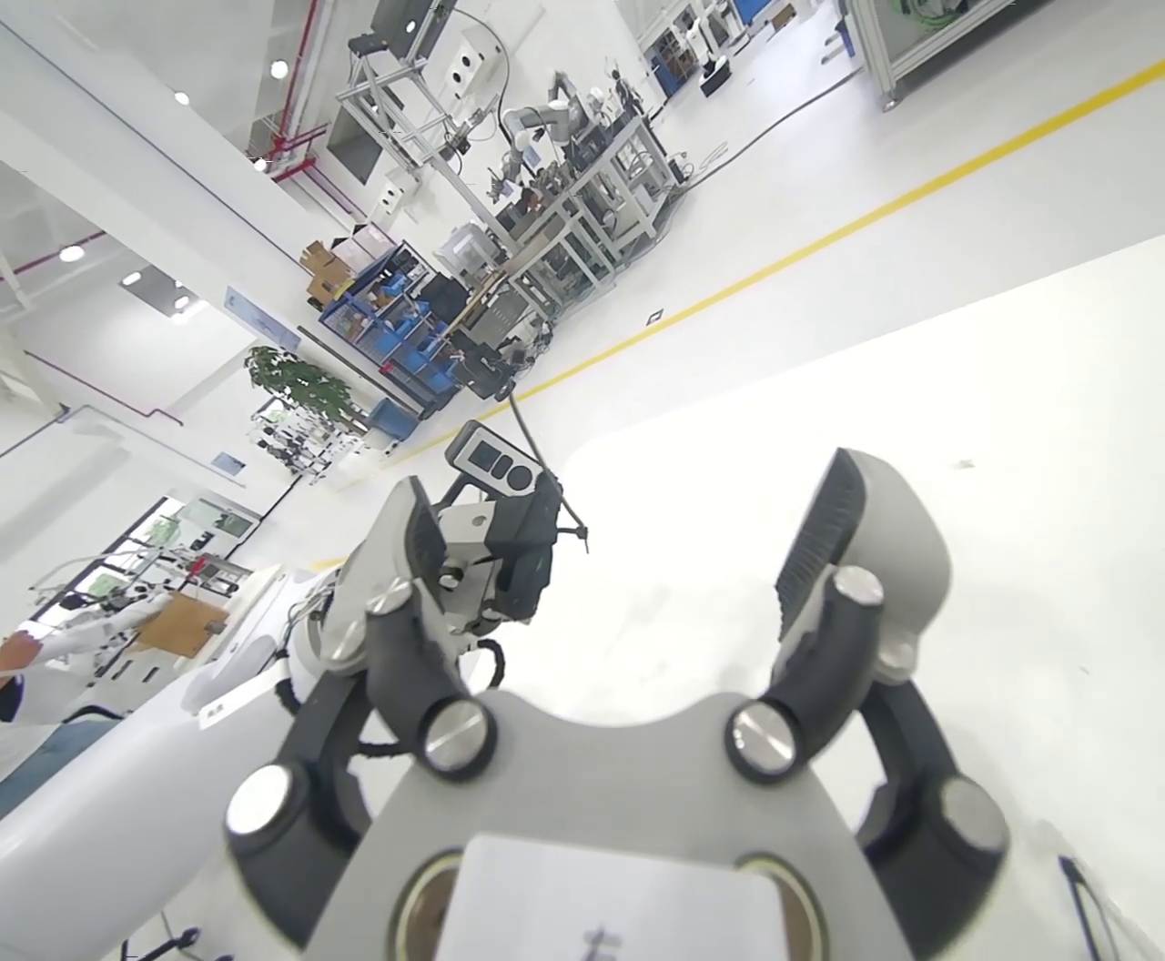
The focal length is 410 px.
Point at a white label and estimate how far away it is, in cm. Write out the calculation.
Position in the image: (523, 899)
Edge pixels: (452, 897), (779, 897)
Size in pixels = 779 − 452 = 327 px
Real size ≈ 3.6 cm
Depth = focal length × real size / size in pixels = 410 × 3.6 / 327 = 4.5 cm
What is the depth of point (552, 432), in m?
2.658
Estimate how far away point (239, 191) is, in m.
4.097
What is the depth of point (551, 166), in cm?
376.1
